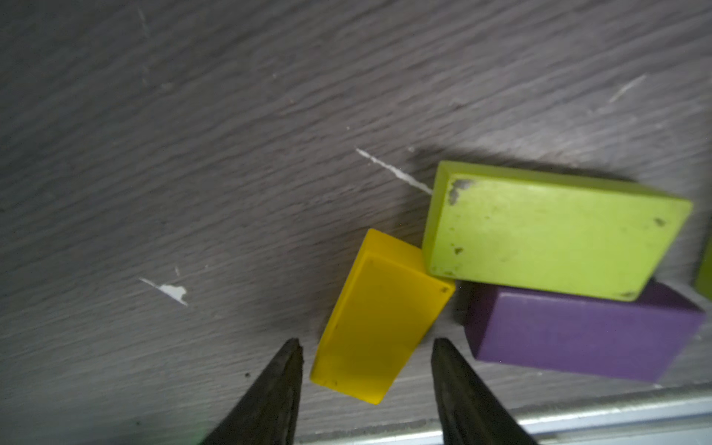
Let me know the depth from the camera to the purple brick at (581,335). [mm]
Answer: I'd say 77 mm.
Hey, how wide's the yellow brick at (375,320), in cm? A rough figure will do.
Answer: My estimate is 3 cm.
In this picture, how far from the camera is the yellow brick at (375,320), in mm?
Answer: I'd say 81 mm.
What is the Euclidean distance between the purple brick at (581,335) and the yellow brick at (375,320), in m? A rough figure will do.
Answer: ~0.06 m
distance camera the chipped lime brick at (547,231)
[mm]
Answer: Maybe 65 mm.
